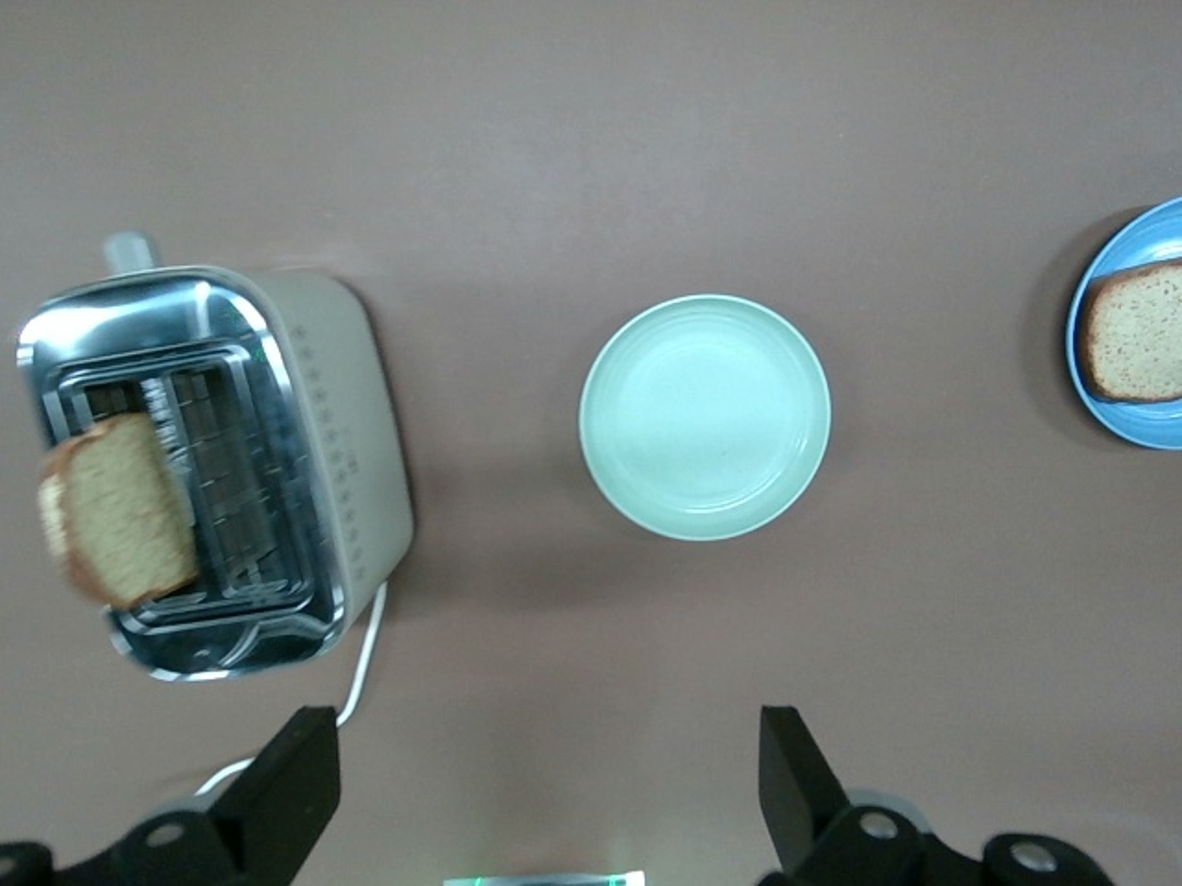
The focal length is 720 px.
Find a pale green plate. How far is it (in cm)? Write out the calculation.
Location: (704, 414)
Edge pixels: (580, 418), (830, 418)
Apparent size = 830 - 580 = 250 px
Physical size ~ 20.0 cm
Depth = focal length * physical size / apparent size = 720 * 20.0 / 250 = 57.6 cm
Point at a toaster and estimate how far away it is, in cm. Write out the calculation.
Location: (252, 370)
Edge pixels: (168, 268), (299, 660)
Apparent size = sqrt((299 - 168)**2 + (660 - 268)**2) = 413 px
Physical size ~ 24.4 cm
Depth = focal length * physical size / apparent size = 720 * 24.4 / 413 = 42.5 cm
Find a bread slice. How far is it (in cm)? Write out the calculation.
Location: (117, 526)
Edge pixels: (78, 435), (151, 599)
Apparent size = sqrt((151 - 78)**2 + (599 - 435)**2) = 180 px
Physical size ~ 10.1 cm
Depth = focal length * physical size / apparent size = 720 * 10.1 / 180 = 40.4 cm
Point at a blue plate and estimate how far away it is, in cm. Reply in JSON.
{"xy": [1151, 239], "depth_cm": 55.1}
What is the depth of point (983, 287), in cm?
56.6
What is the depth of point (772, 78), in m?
0.534
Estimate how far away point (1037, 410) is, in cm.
58.8
